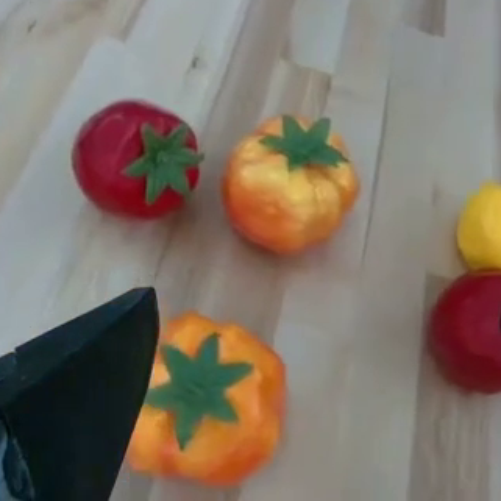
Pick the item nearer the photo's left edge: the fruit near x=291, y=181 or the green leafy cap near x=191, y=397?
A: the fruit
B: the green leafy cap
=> B
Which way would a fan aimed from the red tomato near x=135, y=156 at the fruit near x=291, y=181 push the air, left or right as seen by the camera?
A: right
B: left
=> A
